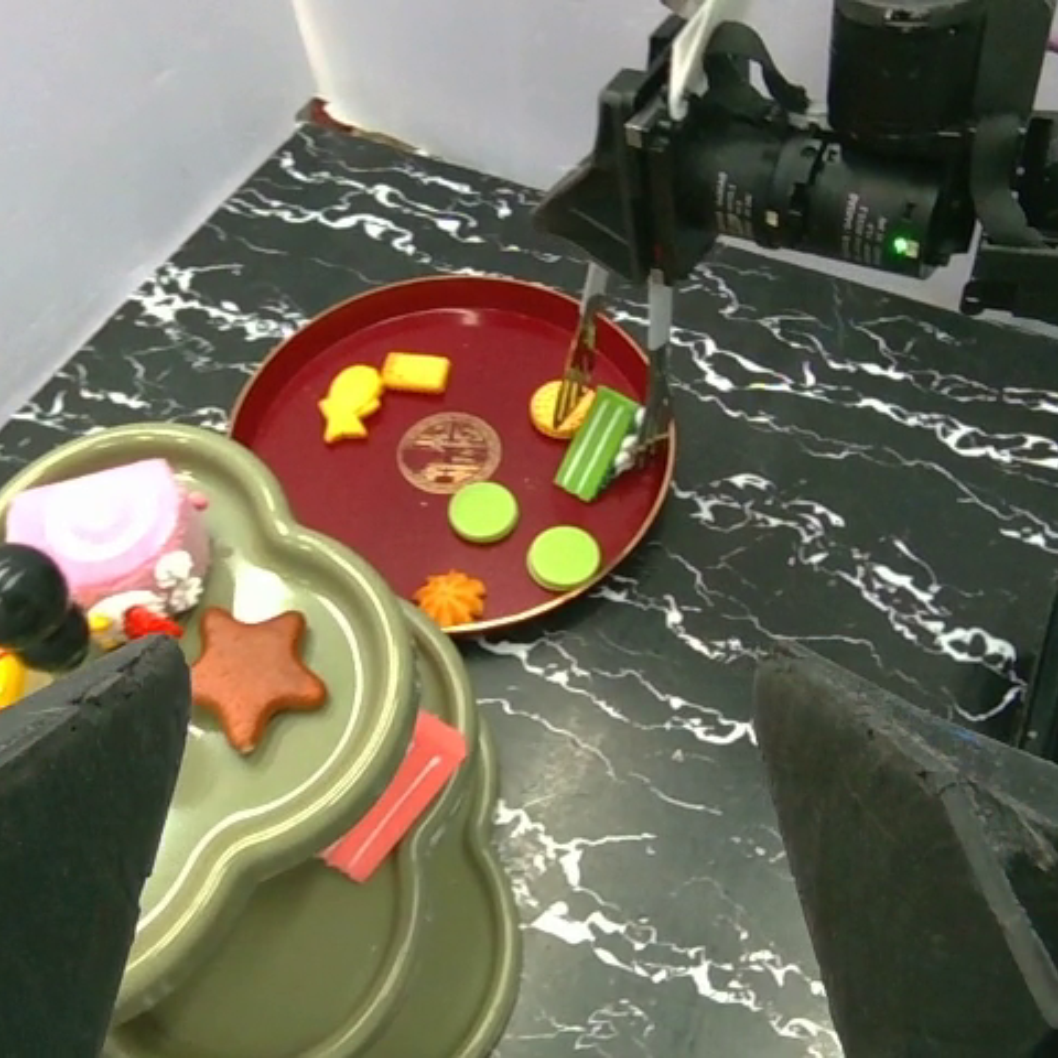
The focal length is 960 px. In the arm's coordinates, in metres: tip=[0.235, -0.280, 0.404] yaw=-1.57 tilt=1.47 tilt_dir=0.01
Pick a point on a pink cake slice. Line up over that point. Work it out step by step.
Pink cake slice: at (106, 519)
Where the gripper would land: (507, 1009)
Offset right in the image ~ -0.124 m
Offset up in the image ~ 0.107 m
Image right, in the arm's axes = (cos(yaw), sin(yaw)) = (cos(-1.57), sin(-1.57)) = (0.001, -1.000)
Image up, in the arm's axes = (-sin(yaw), cos(yaw)) = (1.000, 0.001)
Move = offset right * image right + offset up * image up = -0.124 * (0.001, -1.000) + 0.107 * (1.000, 0.001) = (0.107, 0.124) m
New position = tip + move = (0.235, -0.280) + (0.107, 0.124) = (0.342, -0.156) m
Distance to move = sqrt(0.107**2 + 0.124**2) = 0.164 m
Lined up before moving (within 0.02 m)? 0.164 >= 0.02, so no
